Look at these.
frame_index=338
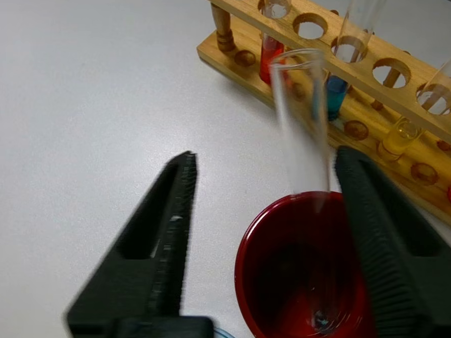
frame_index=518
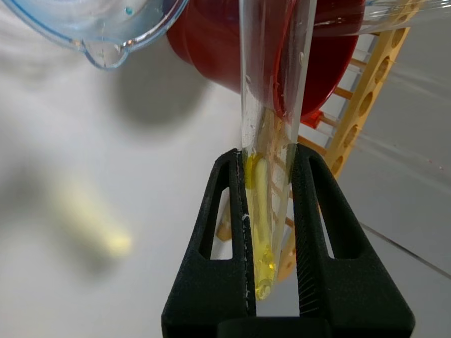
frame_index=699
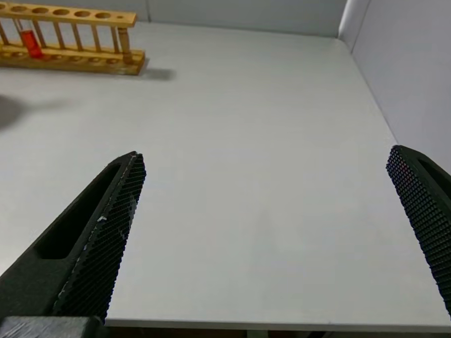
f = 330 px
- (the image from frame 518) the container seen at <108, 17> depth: 0.171 m.
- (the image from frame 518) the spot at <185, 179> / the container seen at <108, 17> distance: 0.145 m.
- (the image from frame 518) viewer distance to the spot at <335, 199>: 0.107 m.
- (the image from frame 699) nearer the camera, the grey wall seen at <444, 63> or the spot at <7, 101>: The grey wall seen at <444, 63>.
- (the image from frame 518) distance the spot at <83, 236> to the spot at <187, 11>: 0.160 m.
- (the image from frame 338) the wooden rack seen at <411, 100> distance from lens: 0.182 m.
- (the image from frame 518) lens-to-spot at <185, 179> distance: 0.284 m.
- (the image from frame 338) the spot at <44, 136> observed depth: 0.292 m.
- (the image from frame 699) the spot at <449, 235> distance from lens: 0.084 m.
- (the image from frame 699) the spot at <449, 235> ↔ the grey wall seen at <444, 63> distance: 0.364 m.
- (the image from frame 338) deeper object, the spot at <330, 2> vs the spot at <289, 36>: The spot at <330, 2>.
